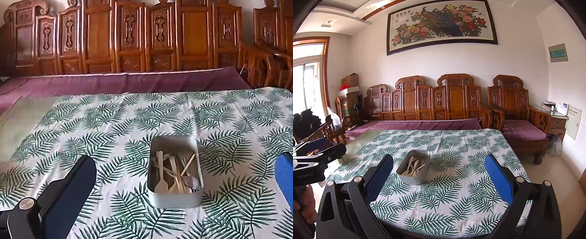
Question: What is the distance between the camera and the point at (x=231, y=107)? [metres] Leave out the unit.
Answer: 0.829

Question: How far off is the grey rectangular tin at (x=175, y=200) from whoever took this picture? [metres] Leave out the unit.
Answer: 0.454

Question: Does the camera see the point at (x=199, y=179) from a shorter distance than the point at (x=291, y=133)? Reply YES or NO.
Answer: YES

Question: Which object, the point at (x=241, y=64) or the point at (x=119, y=202), has more distance to the camera?
Answer: point at (x=241, y=64)

